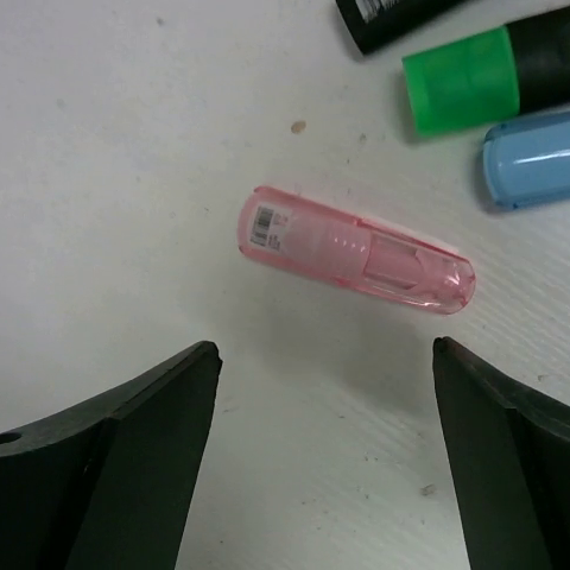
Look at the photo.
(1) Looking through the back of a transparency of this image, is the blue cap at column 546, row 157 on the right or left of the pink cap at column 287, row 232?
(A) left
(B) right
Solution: (A) left
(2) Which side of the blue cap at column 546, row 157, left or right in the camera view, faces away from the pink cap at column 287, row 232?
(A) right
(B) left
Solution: (A) right
